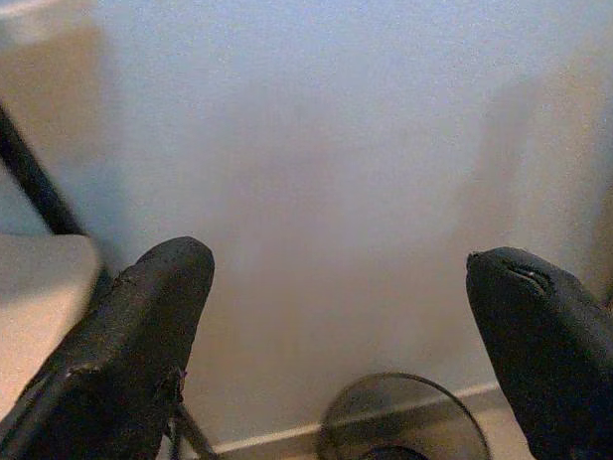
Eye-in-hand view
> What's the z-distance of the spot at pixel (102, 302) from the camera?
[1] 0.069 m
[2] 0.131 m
1
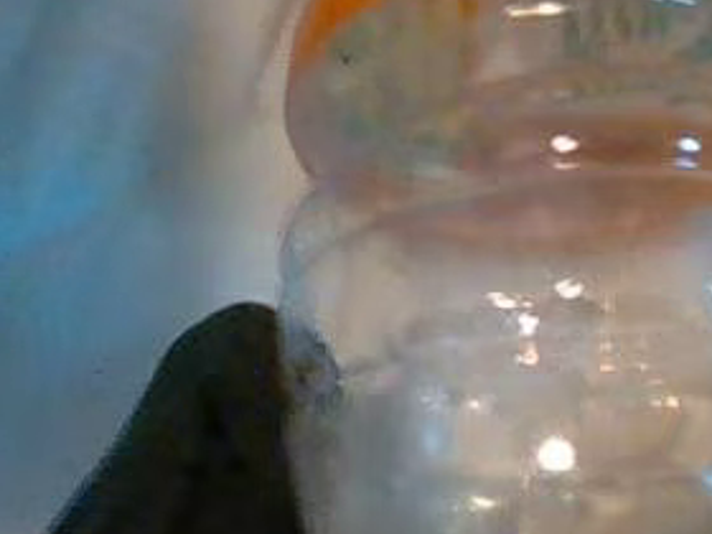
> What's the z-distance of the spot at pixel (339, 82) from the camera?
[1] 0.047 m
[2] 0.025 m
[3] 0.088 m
3
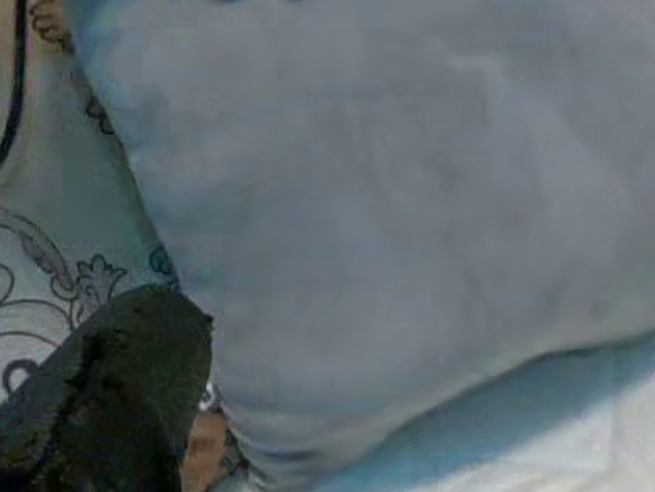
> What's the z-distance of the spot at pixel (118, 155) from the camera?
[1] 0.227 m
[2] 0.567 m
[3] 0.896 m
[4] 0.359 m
4
